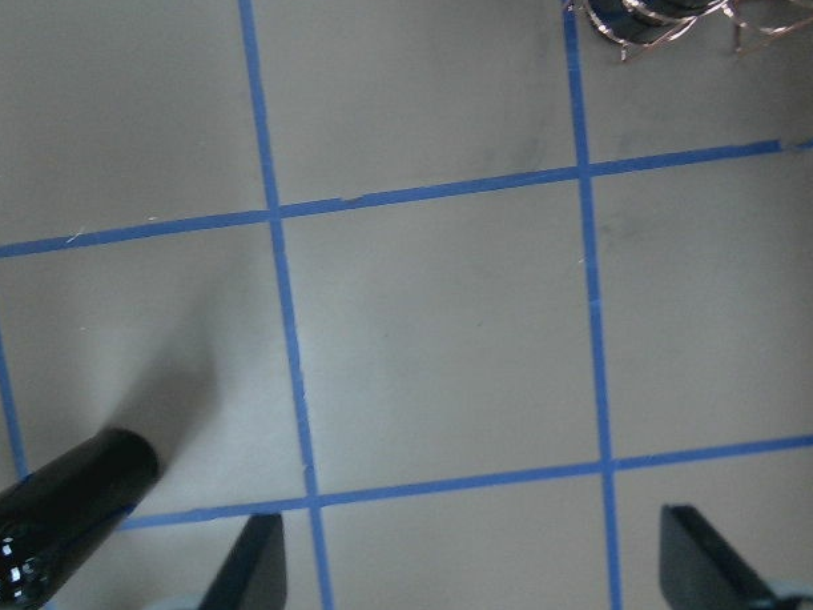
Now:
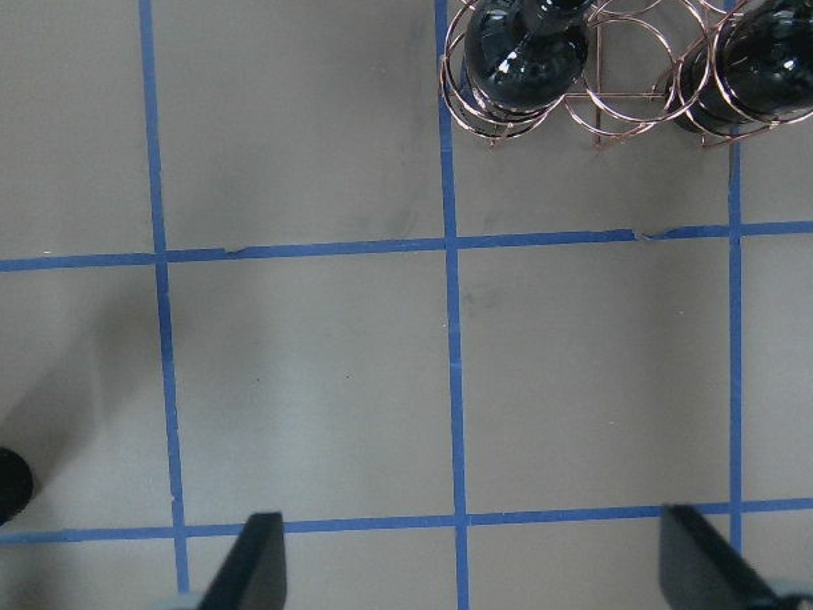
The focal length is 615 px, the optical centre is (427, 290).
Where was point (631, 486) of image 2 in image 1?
[788, 416]
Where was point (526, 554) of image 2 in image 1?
[680, 495]
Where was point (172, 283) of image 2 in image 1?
[288, 239]
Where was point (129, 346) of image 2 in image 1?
[247, 311]
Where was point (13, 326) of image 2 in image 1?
[122, 300]
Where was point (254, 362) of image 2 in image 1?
[381, 317]
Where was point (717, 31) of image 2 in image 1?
out of view
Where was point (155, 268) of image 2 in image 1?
[269, 225]
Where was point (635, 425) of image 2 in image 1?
[789, 351]
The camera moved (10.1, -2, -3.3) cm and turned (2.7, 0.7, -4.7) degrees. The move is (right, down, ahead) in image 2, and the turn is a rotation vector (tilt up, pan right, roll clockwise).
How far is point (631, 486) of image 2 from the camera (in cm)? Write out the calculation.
Match in image 1: (788, 416)
Lens distortion: small
Without the rotation = (788, 416) rotated by (-2.7, -0.7, 4.7) degrees = (769, 475)
Parallax in x = 769 - 631 = 138 px
Pixels from centre = 769 - 427 = 342 px
Depth = (focal length * move right - pixels from centre * move ahead) / parallax = (615 * 10.1 - 342 * (-3.3)) / 138 = (6211.5 - (-1128.6)) / 138 = 7340.1 / 138 = 53.2 cm
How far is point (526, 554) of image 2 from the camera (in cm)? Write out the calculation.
Match in image 1: (680, 495)
Lens distortion: small
Without the rotation = (680, 495) rotated by (-2.7, -0.7, 4.7) degrees = (657, 547)
Parallax in x = 657 - 526 = 131 px
Pixels from centre = 657 - 427 = 230 px
Depth = (focal length * move right - pixels from centre * move ahead) / parallax = (615 * 10.1 - 230 * (-3.3)) / 131 = (6211.5 - (-759)) / 131 = 6970.5 / 131 = 53.2 cm
